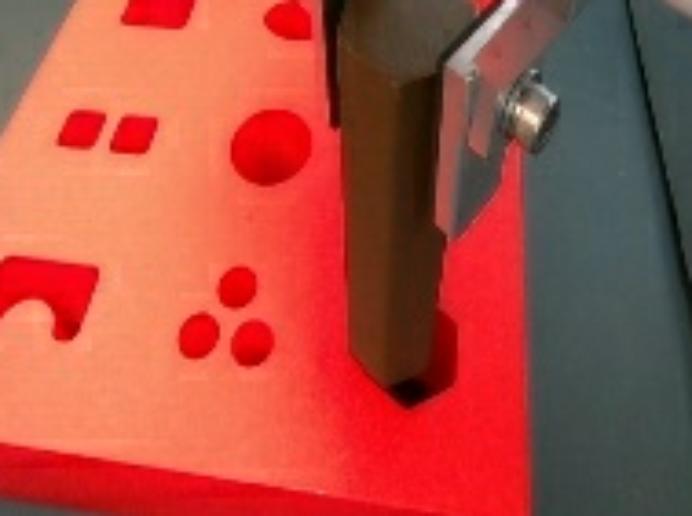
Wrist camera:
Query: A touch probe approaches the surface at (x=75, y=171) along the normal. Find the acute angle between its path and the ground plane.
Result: 89°
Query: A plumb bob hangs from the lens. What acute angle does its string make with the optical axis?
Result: 37°
